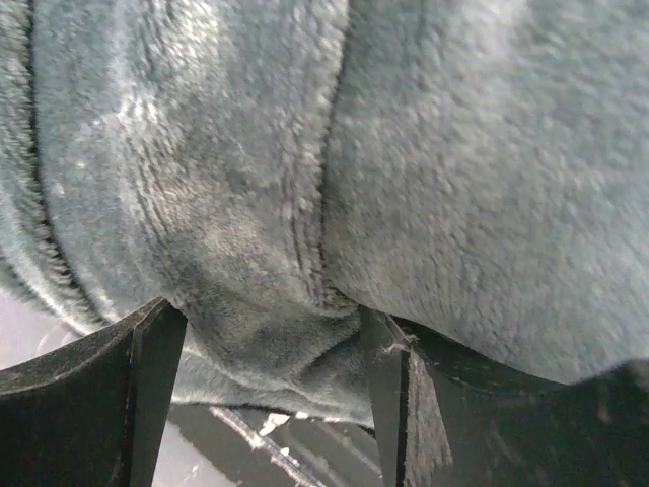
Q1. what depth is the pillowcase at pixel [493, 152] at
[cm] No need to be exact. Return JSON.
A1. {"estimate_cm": 8}

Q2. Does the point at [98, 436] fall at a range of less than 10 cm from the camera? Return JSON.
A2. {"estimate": true}

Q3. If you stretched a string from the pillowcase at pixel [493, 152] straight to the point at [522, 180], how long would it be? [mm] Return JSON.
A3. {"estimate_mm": 8}

